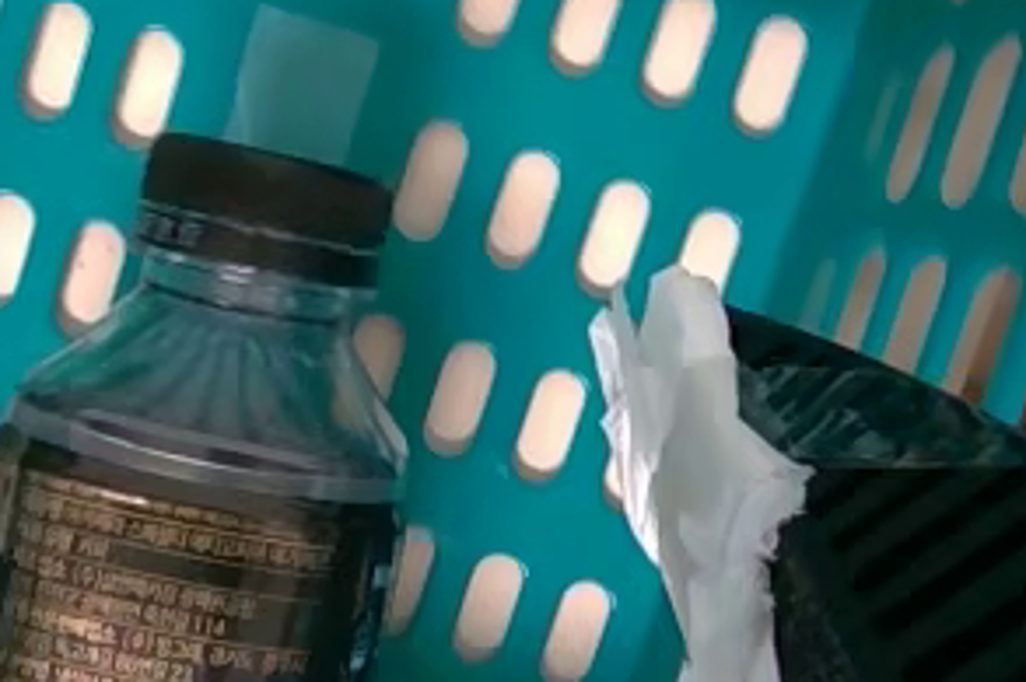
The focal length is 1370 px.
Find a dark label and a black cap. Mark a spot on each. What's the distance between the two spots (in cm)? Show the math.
Dark label: at (159, 638), depth ≈ 19.7 cm
Black cap: at (222, 201), depth ≈ 20.5 cm
Difference across the image ≈ 6.4 cm
Depth difference = 20.5 - 19.7 = 0.8 cm
Straight-line distance = sqrt(difference across the image^2 + depth difference^2) = sqrt(6.4^2 + 0.8^2) = 6.4 cm
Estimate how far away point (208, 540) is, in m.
0.196
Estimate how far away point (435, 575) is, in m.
0.266
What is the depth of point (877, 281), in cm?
23.0
